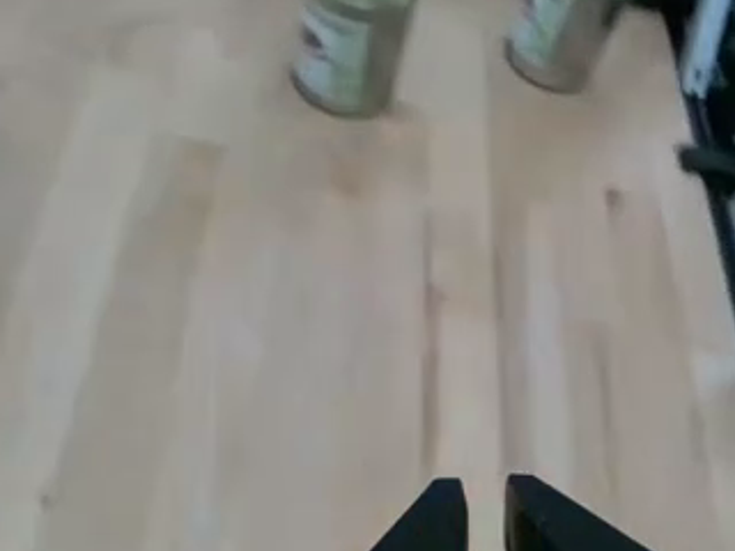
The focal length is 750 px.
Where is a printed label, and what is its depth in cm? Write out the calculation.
Location: (329, 67)
Endpoints: (325, 102), (339, 16)
Size in pixels = sqrt((339 - 325)^2 + (102 - 16)^2) = 87 px
Physical size ≈ 6.1 cm
Depth = focal length * physical size / size in pixels = 750 * 6.1 / 87 = 52.6 cm
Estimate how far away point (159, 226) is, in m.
0.45
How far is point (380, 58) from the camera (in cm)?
50.4
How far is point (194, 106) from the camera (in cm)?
50.7
